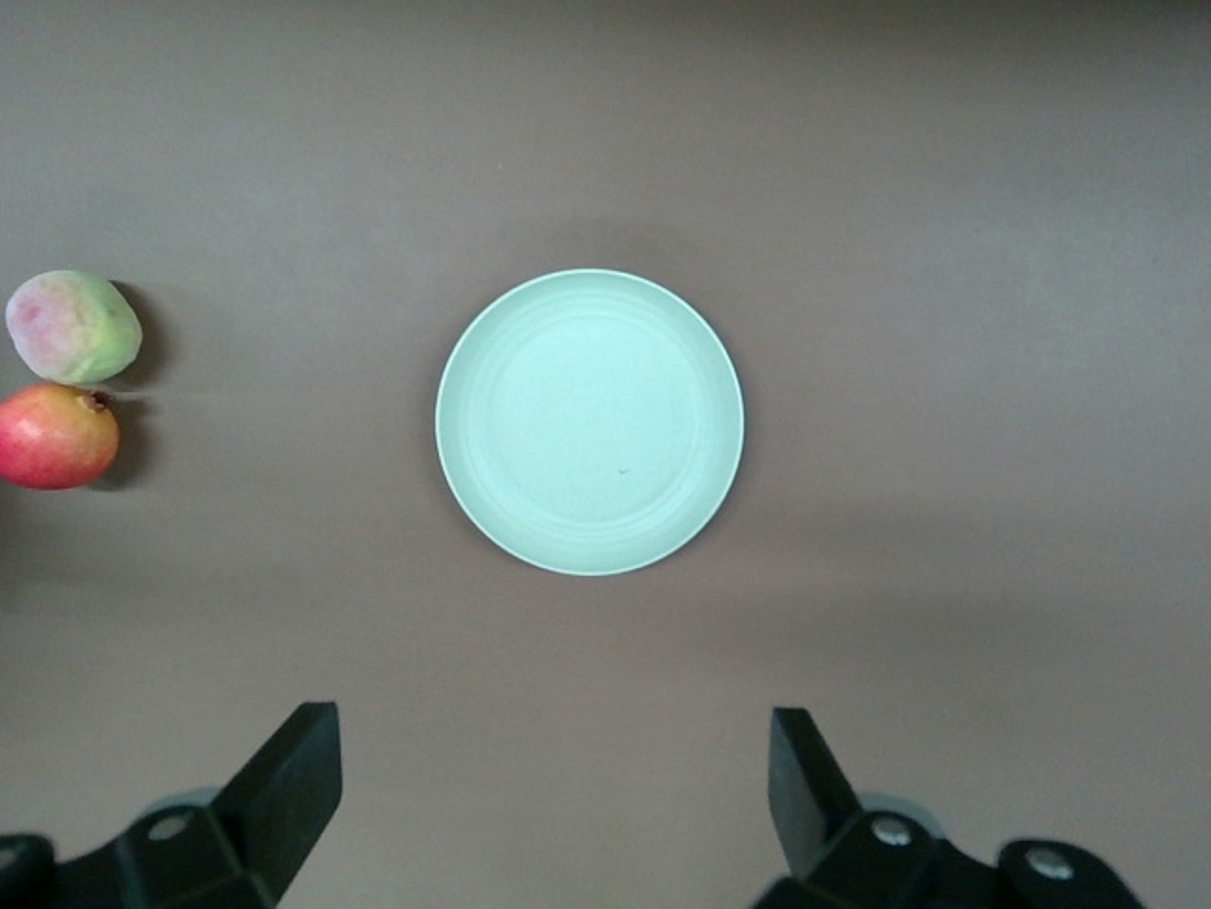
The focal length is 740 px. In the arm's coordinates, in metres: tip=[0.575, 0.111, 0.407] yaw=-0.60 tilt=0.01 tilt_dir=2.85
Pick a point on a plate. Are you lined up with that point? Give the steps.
Plate: at (589, 421)
Going straight down, the gripper lands at: (598, 472)
Gap right in the picture ≈ -0.006 m
Gap up in the picture ≈ 0.039 m
Picture right, in the arm's axes = (cos(yaw), sin(yaw)) = (cos(-0.60), sin(-0.60)) = (0.825, -0.565)
Picture up, in the arm's axes = (-sin(yaw), cos(yaw)) = (0.565, 0.825)
Move = gap right · picture right + gap up · picture up = -0.006 · (0.825, -0.565) + 0.039 · (0.565, 0.825) = (0.017, 0.036) m
Goal = tip + move = (0.575, 0.111) + (0.017, 0.036) = (0.592, 0.147) m
Length of the move = √(0.017² + 0.036²) = 0.040 m
Lined up (within 0.02 m)? 0.040 ≥ 0.02, so no
